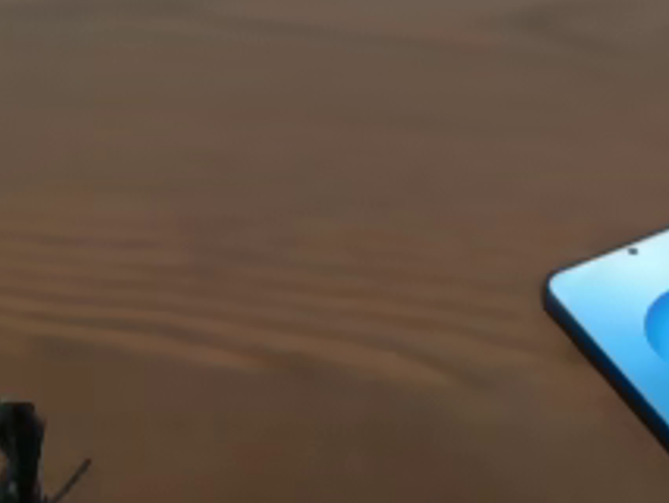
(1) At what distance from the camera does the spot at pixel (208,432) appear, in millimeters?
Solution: 309 mm.
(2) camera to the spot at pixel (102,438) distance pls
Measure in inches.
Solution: 12.2 in.
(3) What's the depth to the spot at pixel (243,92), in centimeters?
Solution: 46.3 cm.
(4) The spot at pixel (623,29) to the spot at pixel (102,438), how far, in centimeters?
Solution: 31.8 cm.
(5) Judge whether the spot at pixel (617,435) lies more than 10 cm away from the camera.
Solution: Yes.
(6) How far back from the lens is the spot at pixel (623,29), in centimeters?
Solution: 48.8 cm.
